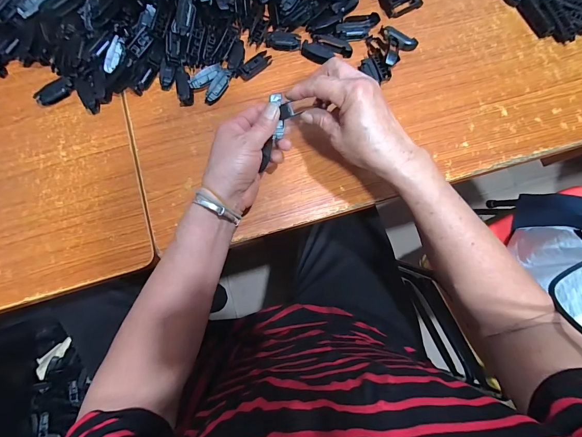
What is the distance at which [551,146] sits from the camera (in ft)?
1.321

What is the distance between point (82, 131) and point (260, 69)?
247mm

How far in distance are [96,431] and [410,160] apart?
0.353 metres

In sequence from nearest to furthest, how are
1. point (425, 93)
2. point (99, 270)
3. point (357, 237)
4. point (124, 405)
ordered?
point (124, 405), point (99, 270), point (425, 93), point (357, 237)

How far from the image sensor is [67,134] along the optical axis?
0.393m

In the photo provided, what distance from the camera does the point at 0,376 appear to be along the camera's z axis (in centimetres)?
66.8

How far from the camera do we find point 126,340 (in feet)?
0.935

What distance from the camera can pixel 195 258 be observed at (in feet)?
1.010

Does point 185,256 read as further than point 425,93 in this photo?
No

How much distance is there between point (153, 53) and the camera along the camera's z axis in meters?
0.388

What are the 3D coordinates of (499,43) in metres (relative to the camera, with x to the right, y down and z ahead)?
(0.301, -0.251, 0.432)

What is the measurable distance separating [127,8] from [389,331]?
21.85 inches

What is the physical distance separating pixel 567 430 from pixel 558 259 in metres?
0.367

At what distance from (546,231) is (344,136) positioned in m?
0.404

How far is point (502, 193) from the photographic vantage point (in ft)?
3.281

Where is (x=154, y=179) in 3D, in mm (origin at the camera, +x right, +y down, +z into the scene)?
(-173, -49, 387)

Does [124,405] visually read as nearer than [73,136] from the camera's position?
Yes

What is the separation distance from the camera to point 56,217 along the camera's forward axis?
1.230 ft

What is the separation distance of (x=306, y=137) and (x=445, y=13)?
0.283m

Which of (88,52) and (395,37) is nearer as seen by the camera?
(88,52)

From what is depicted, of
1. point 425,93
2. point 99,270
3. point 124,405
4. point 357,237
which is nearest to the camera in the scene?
point 124,405

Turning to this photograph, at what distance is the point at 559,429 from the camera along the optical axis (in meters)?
0.205

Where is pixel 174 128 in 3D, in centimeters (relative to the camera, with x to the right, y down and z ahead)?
(-15.2, -11.8, 40.0)
